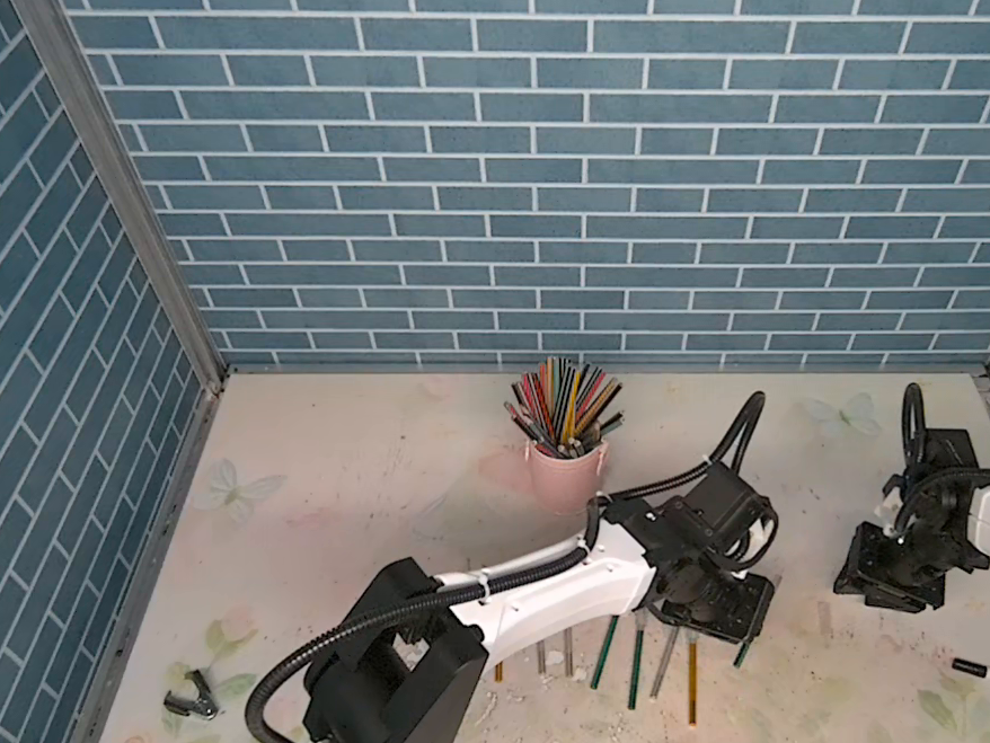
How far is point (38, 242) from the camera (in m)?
0.87
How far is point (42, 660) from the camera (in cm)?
87.6
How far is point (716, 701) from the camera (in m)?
0.92
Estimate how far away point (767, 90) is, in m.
0.94
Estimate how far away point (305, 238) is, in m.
1.09
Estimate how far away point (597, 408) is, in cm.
101.2
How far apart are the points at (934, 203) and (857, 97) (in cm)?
19.3
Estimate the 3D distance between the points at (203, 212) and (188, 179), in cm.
4.7
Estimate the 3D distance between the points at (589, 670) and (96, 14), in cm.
88.3
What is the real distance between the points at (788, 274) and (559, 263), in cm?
31.5
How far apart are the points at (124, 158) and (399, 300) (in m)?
0.37
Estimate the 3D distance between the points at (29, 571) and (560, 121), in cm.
75.4
